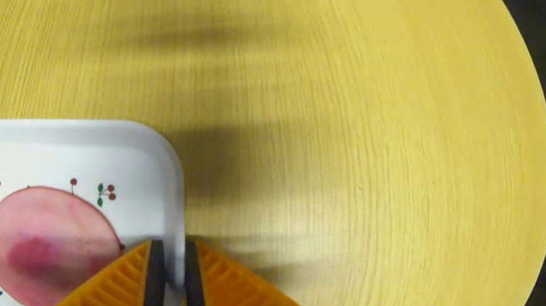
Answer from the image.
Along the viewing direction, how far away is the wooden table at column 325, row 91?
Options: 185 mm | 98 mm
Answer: 185 mm
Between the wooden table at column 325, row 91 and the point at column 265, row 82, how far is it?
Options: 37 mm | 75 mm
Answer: 37 mm
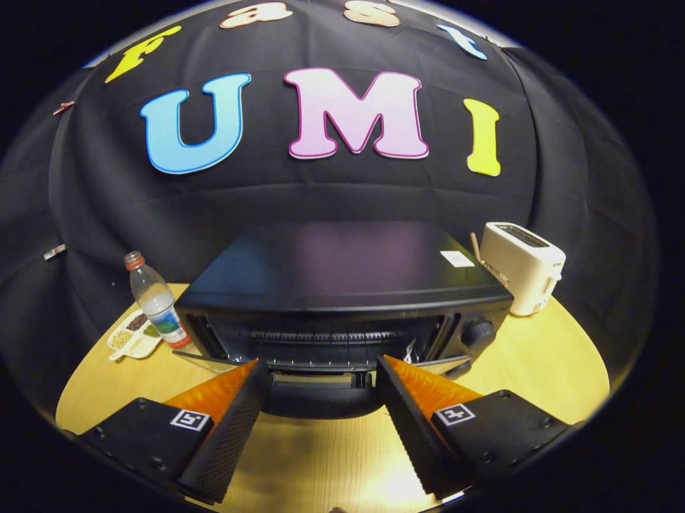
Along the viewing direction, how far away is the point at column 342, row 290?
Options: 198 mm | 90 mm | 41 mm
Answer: 198 mm
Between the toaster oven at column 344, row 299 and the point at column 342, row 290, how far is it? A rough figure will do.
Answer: 14 mm
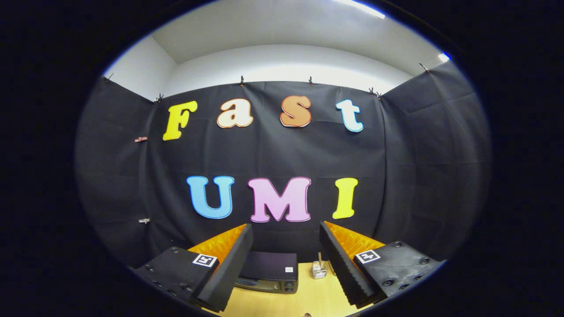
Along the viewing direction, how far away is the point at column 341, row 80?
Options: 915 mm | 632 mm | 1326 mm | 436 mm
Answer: 915 mm
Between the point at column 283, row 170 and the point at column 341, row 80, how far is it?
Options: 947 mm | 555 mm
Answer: 947 mm
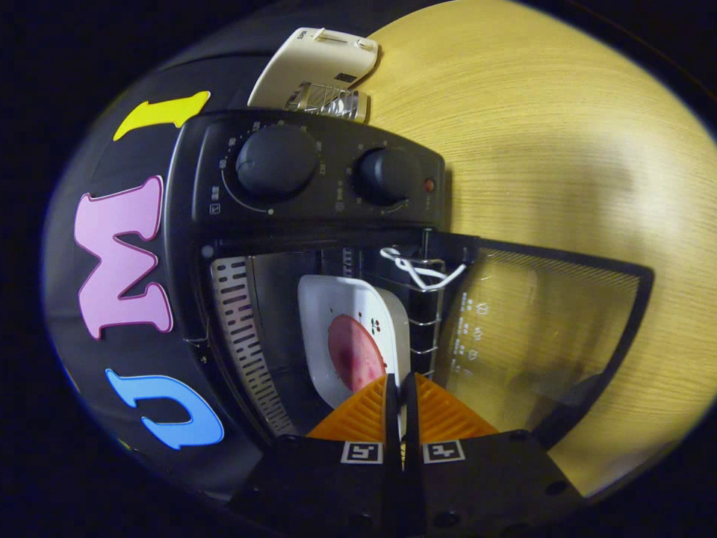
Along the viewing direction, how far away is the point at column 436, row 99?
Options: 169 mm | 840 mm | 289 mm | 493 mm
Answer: 169 mm
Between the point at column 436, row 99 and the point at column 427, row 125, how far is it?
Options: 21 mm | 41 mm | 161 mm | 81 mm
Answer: 41 mm
